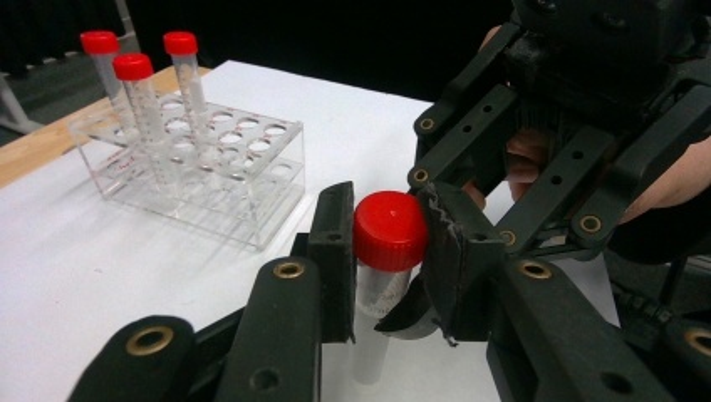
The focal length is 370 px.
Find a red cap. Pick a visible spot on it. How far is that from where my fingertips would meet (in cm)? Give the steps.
Where the fingertips would meet: at (386, 225), depth: about 11.4 cm
Red cap: at (388, 225), depth: about 8.4 cm
Forward = object depth - fingertip depth = 8.4 - 11.4 = -3.0 cm
Right of the fingertips: about -0.2 cm
Down from the fingertips: about -0.2 cm
Straight-line distance = sqrt(forward^2 + right^2 + down^2) = sqrt((-3.0)^2 + (-0.2)^2 + (-0.2)^2) = 3.0 cm
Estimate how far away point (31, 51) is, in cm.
178.1
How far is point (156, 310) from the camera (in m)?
0.237
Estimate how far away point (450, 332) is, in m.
0.079
